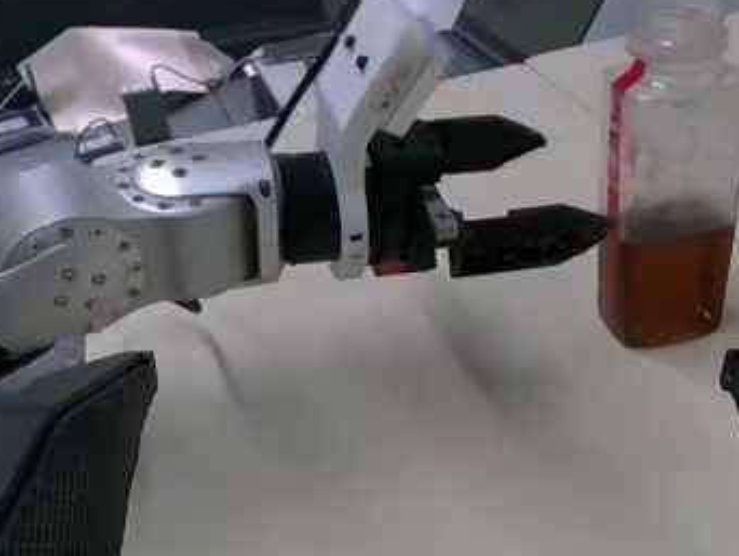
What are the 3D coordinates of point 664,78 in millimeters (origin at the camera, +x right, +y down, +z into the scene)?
(120, -81, 350)

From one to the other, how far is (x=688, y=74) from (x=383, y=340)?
0.627 feet

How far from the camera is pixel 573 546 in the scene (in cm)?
32.5

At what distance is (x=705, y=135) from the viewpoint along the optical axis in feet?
1.173

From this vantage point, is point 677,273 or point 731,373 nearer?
point 731,373

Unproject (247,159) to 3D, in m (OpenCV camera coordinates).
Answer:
(-0.052, -0.050, 0.358)

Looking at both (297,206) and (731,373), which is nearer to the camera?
(731,373)

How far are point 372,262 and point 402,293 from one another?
0.090 meters

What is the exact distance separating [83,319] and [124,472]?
25.5cm

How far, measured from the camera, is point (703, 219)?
0.381 m

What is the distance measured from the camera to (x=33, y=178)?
32.6 centimetres

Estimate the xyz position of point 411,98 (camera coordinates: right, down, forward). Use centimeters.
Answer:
(1.6, -7.1, 34.3)

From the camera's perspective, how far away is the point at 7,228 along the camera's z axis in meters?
0.314

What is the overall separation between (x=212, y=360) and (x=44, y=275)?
0.141 metres

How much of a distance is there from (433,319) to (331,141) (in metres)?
0.135

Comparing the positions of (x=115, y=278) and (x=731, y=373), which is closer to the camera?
(x=731, y=373)

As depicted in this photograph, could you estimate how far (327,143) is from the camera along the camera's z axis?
35.3 centimetres

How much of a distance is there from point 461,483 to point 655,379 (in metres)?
0.107

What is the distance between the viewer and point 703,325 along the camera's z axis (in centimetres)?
41.1

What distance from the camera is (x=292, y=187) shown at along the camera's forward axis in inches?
14.00

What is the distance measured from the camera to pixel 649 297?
40.1 centimetres
